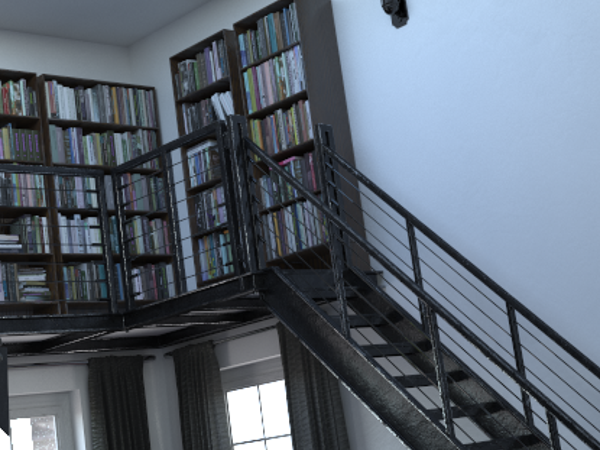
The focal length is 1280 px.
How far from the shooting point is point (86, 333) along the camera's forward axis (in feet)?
24.7

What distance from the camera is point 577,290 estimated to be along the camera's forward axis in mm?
6103

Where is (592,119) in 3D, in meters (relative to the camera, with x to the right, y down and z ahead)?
(1.40, -0.50, 6.06)

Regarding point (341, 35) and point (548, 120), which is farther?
point (341, 35)

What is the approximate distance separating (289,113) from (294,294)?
1.34 meters

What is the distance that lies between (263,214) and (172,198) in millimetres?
663

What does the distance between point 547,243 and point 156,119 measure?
3.29 meters

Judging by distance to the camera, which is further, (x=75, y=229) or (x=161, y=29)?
(x=161, y=29)

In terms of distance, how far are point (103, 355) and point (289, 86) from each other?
223 cm

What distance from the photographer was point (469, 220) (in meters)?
6.61

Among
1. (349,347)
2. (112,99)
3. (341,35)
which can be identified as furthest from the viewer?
(112,99)

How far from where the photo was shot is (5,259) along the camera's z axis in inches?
305

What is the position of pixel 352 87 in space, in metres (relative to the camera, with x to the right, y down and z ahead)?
(0.30, -0.78, 7.27)

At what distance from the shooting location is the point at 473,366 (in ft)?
21.6

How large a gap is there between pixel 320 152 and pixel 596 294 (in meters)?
1.78

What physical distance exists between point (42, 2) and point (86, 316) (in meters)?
2.08

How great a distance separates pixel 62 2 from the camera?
26.1 ft

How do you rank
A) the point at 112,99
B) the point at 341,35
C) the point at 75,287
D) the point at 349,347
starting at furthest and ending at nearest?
1. the point at 112,99
2. the point at 75,287
3. the point at 341,35
4. the point at 349,347

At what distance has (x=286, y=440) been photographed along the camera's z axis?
7.83 meters

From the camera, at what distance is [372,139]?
714cm

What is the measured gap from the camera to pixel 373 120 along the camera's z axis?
7.14 m

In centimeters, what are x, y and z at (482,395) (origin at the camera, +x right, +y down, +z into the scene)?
(88, 82, 616)

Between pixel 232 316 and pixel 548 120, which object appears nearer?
pixel 548 120
